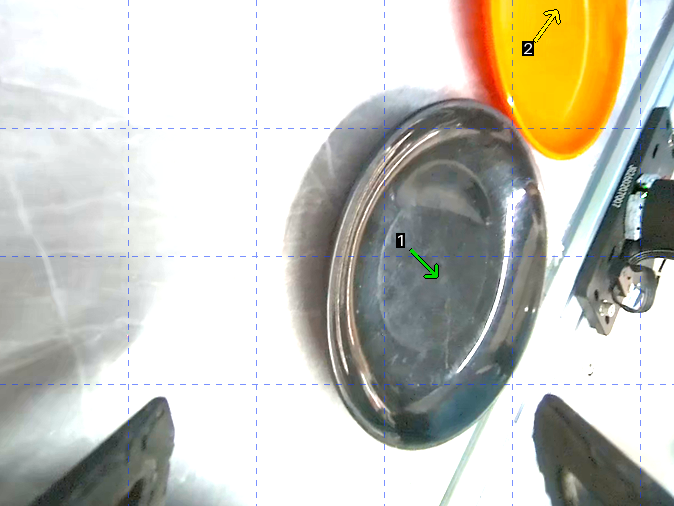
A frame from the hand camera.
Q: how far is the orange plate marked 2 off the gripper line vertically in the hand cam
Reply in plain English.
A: Jog 3.3 inches up.
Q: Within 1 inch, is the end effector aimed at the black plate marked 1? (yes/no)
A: no
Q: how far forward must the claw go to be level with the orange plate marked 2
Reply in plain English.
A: The orange plate marked 2: 7.5 inches.
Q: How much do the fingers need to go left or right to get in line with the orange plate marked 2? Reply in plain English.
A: That's 5.0 inches right.
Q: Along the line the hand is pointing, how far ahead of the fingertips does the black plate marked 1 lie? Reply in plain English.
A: That'd be 3.6 inches.
